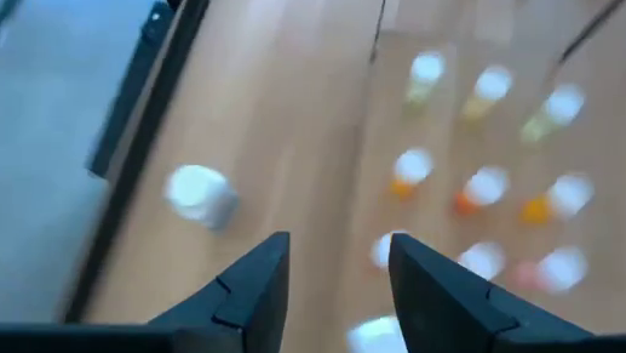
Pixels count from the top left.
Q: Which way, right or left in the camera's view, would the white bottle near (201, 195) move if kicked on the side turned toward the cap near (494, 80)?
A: left
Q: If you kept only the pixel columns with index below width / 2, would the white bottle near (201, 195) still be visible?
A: yes
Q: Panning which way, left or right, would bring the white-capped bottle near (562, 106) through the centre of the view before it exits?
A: right
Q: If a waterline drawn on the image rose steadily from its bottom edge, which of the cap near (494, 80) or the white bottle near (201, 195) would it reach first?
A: the white bottle
